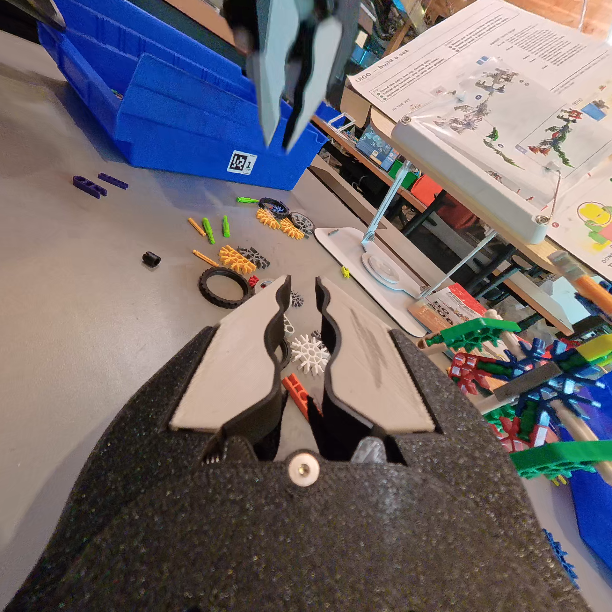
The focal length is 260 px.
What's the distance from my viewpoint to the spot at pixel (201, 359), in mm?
81 mm.

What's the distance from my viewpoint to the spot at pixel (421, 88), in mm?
352 mm.

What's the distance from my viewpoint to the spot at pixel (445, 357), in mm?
348 mm.

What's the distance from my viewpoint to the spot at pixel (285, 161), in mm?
402 mm.

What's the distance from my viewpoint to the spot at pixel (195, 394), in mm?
71 mm.

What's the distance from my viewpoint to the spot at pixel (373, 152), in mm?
1887 mm.

